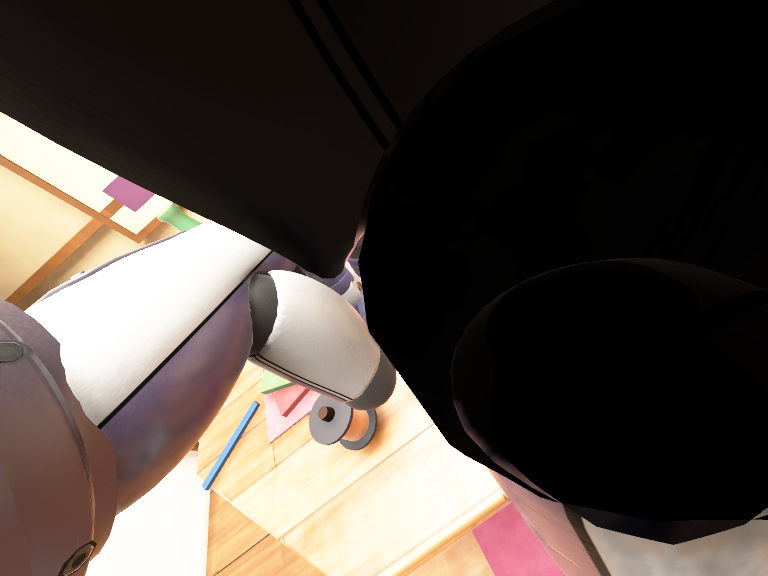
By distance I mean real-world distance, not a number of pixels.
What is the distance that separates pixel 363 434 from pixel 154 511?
1743mm

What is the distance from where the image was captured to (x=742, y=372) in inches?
0.64

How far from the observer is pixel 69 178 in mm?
1744

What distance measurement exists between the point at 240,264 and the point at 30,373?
0.142 ft

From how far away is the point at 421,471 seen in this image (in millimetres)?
513

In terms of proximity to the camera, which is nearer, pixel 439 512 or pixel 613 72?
pixel 613 72

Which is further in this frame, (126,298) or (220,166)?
(126,298)

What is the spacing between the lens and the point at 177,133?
0.020m

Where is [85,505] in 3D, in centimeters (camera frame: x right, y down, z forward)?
(-4.1, 3.0, 3.8)

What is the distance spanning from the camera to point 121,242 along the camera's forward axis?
2150 mm

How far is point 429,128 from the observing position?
0.019 m

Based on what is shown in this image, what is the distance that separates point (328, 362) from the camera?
0.085 m

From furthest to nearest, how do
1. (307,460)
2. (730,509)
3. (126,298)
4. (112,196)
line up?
1. (112,196)
2. (307,460)
3. (126,298)
4. (730,509)

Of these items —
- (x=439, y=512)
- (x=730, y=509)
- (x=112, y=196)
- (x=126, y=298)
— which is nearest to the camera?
(x=730, y=509)

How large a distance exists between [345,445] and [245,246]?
596mm

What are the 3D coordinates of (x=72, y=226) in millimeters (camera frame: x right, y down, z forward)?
(-2241, -442, 1977)

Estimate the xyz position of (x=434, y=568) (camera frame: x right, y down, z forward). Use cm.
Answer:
(18.9, 105.0, 102.9)

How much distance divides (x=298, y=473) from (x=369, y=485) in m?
0.196

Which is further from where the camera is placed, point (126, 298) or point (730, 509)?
point (126, 298)

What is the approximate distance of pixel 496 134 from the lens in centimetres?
2.2

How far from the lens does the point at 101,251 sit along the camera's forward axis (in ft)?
6.995

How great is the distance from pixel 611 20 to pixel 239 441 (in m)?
0.986

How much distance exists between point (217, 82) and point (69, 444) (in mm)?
49
